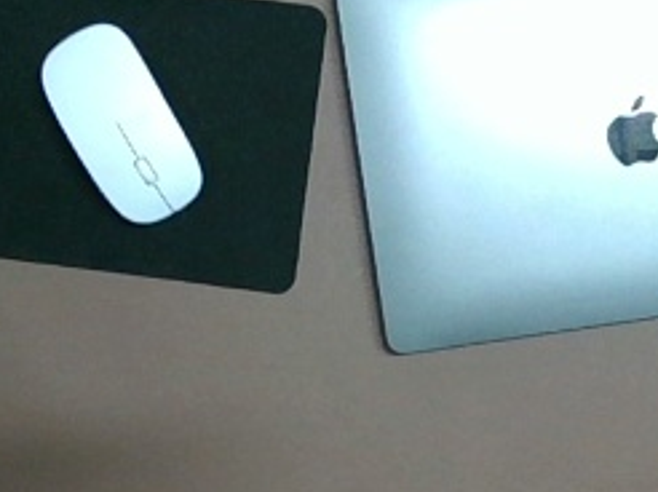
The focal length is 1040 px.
- Determine the length of the white mouse. Give it in cm. Format: JSON
- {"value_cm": 11.3}
- Hey, how wide's the white mouse in cm? Format: JSON
- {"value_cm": 5.6}
- From this vantage point, how far off is the white mouse in cm? Format: JSON
- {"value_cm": 57.1}
- What depth would a depth sensor at the camera report for the silver-grey laptop in cm? Format: JSON
- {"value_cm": 57.8}
